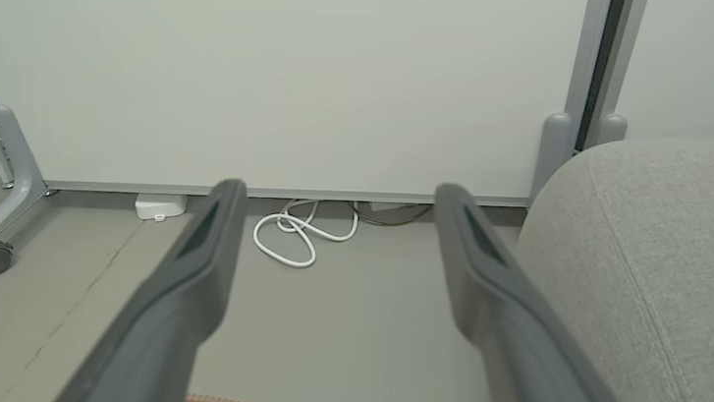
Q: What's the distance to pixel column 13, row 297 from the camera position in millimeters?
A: 765
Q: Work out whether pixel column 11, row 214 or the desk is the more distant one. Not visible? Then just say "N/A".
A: N/A
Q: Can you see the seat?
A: yes
